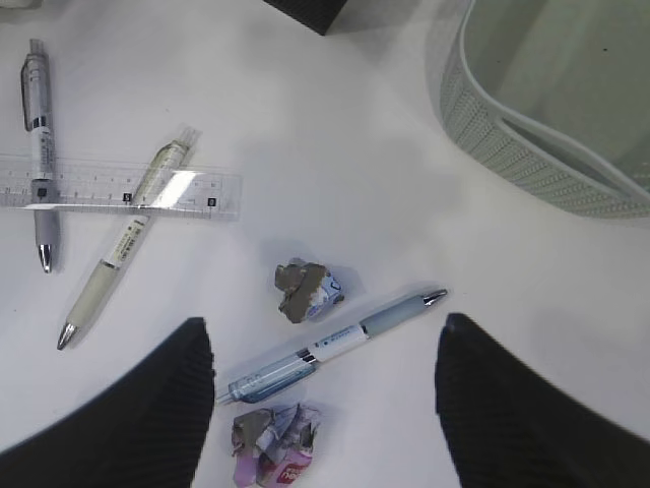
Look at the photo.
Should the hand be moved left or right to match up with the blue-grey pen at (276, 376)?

left

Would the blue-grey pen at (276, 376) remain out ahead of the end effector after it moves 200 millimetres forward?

no

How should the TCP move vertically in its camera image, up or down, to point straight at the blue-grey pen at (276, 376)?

down

